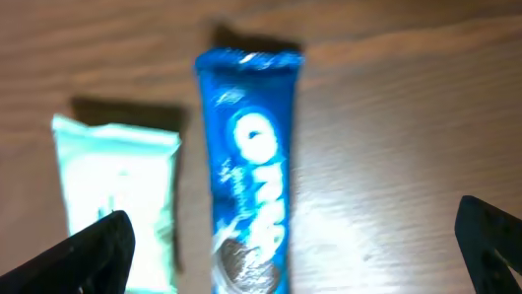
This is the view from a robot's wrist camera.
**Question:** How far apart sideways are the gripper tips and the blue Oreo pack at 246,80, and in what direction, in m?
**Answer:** 0.023 m to the left

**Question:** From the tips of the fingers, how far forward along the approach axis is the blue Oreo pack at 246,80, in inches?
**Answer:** 4.0 in

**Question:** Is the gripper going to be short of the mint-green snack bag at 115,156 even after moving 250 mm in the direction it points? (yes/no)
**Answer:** no

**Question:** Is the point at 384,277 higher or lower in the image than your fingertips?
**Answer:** lower

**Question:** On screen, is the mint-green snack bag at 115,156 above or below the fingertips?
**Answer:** above

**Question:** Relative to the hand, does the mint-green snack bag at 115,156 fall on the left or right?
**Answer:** left

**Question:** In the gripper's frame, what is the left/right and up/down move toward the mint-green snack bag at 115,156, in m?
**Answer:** 0.112 m to the left, then 0.039 m down

